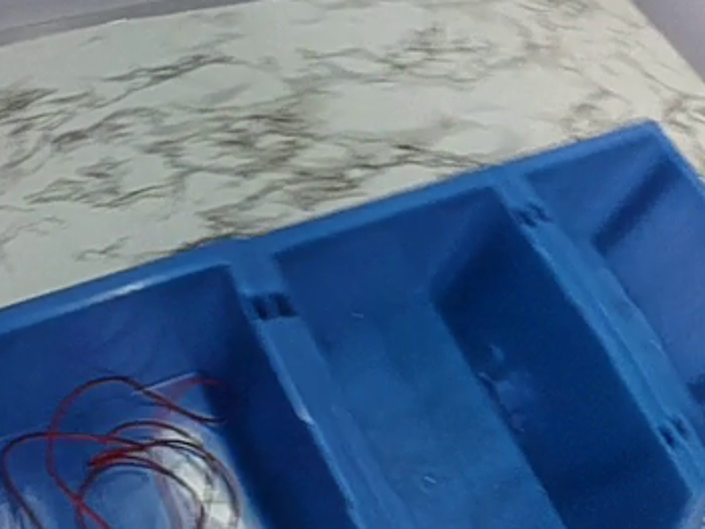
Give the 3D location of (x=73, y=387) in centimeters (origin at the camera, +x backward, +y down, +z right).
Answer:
(-31.0, 6.1, -13.6)

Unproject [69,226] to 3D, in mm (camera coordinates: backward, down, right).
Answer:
(-403, -23, -179)

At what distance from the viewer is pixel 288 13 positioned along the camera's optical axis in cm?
56.3

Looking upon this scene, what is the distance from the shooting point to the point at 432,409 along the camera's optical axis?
39.9cm

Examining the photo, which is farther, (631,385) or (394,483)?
(394,483)

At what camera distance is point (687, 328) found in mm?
442

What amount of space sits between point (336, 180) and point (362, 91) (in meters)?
0.098

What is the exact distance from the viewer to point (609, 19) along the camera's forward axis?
709 mm

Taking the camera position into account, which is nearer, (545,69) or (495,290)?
(495,290)

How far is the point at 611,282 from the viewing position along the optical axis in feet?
1.602

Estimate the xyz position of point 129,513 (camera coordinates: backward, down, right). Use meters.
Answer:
(-0.321, 0.129, -0.113)

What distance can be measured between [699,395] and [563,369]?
0.573 feet

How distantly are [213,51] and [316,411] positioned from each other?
13.94 inches

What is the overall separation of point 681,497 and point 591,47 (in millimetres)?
508

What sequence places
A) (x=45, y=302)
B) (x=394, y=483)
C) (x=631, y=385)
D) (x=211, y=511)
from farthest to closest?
1. (x=394, y=483)
2. (x=211, y=511)
3. (x=631, y=385)
4. (x=45, y=302)

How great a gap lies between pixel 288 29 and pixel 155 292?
34.9 cm

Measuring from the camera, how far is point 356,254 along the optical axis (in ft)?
1.127

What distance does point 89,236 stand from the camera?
15.87 inches

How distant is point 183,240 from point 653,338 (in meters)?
0.341

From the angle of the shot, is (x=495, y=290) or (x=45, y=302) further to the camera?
(x=495, y=290)

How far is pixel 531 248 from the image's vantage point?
1.133 ft

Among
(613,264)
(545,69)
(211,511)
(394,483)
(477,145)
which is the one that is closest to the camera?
(211,511)

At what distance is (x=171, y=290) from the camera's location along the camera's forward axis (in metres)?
0.282
